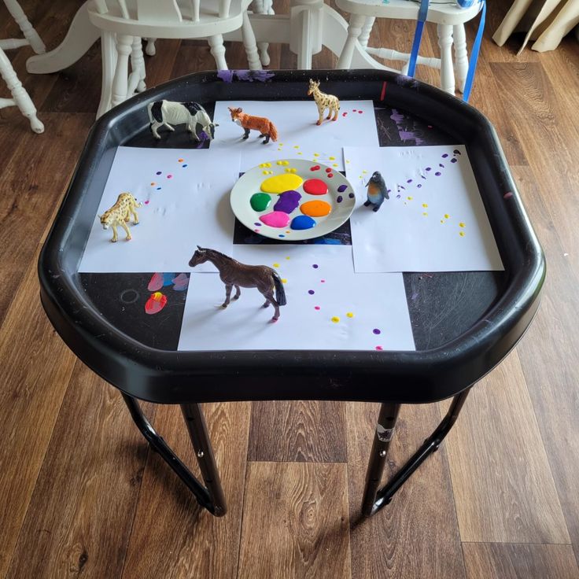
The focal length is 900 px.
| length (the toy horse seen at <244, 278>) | 0.5 feet |
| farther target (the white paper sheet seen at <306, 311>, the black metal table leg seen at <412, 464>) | The black metal table leg |
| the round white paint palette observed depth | 4.7 feet |
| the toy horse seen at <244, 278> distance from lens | 4.0 feet |
